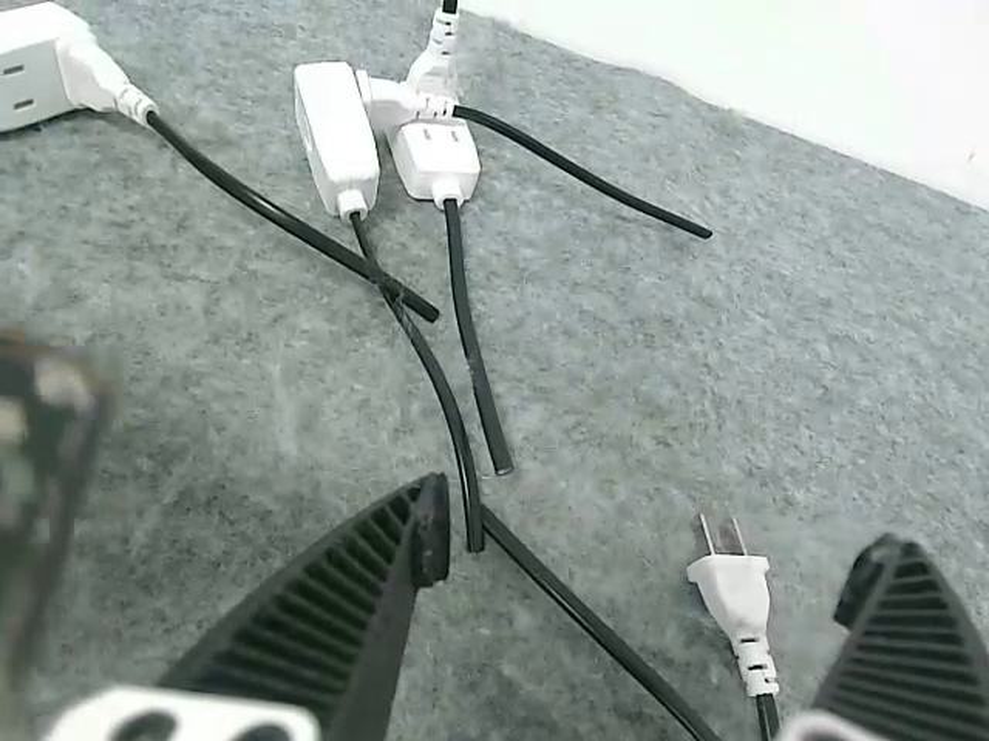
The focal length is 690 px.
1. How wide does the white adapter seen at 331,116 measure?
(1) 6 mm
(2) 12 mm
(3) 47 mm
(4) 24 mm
4
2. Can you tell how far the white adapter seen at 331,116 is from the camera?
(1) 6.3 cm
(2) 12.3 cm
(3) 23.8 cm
3
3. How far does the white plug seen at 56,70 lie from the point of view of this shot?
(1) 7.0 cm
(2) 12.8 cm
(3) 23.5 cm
3
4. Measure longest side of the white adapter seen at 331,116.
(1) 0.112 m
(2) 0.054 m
2
